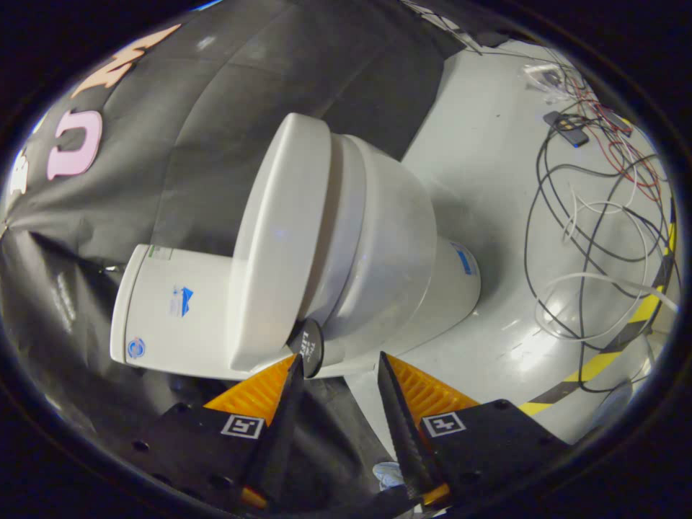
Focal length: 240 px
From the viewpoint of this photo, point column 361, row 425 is 24 in away.
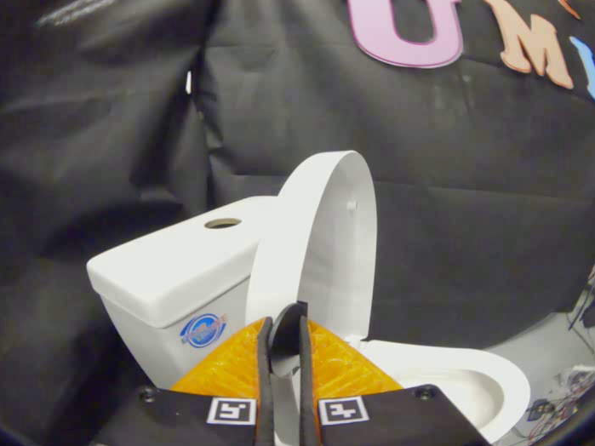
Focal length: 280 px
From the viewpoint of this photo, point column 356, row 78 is 21 in away.
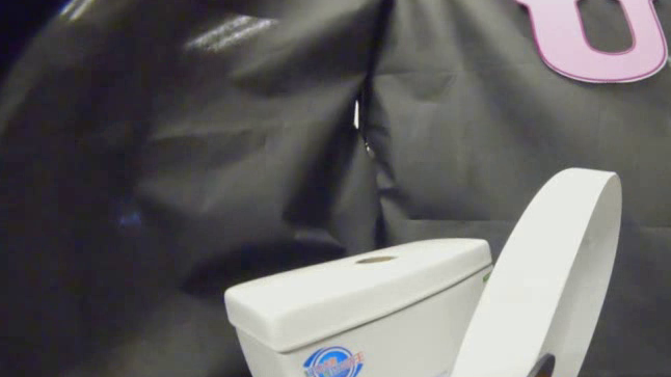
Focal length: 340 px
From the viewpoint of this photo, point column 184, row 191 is 16 in away.
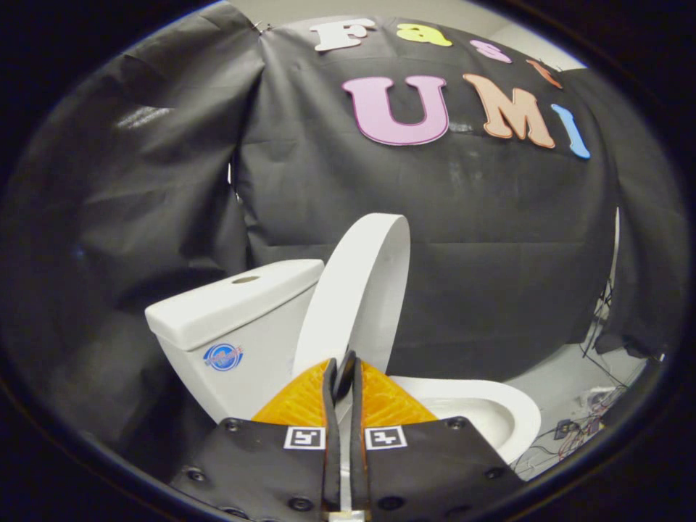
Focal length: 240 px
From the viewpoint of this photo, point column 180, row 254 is 15 in away.
